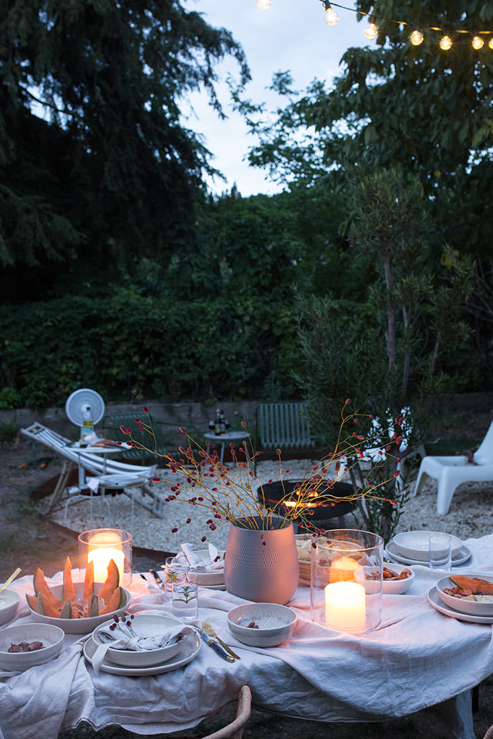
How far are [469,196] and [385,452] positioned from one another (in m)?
5.90

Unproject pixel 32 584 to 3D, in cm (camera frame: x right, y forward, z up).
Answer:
(-76, 224, -76)

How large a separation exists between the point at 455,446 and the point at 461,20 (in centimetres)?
490

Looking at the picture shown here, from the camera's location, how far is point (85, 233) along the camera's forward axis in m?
9.47

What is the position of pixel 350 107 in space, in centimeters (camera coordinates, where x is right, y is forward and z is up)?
(102, 614, 258)

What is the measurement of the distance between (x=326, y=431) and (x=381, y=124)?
349cm

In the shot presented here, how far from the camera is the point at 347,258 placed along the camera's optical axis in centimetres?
1092

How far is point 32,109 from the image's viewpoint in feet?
29.9

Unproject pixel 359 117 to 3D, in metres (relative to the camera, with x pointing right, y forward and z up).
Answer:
(1.27, 7.06, 2.84)

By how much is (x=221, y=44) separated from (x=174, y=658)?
9.37 m

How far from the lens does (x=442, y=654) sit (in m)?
1.71

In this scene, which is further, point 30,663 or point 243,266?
point 243,266

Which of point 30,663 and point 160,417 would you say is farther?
point 160,417

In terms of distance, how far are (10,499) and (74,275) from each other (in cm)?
451

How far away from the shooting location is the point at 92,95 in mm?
9049

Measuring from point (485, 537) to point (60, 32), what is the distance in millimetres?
8187

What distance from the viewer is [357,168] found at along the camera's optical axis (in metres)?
3.70

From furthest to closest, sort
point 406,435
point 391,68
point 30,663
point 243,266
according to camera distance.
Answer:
point 243,266 → point 391,68 → point 406,435 → point 30,663

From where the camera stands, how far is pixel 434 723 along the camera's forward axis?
8.84 ft

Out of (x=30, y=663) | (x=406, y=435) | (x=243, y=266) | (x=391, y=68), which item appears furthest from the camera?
(x=243, y=266)

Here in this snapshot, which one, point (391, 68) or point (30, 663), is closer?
point (30, 663)

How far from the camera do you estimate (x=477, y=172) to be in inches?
270

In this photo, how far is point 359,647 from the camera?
5.54ft
